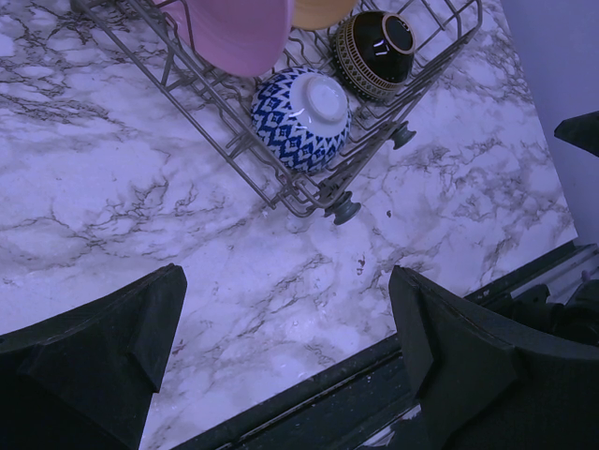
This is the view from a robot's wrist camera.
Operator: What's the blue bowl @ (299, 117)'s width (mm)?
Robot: Something like 105mm.
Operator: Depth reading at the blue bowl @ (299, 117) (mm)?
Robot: I'd say 356mm.
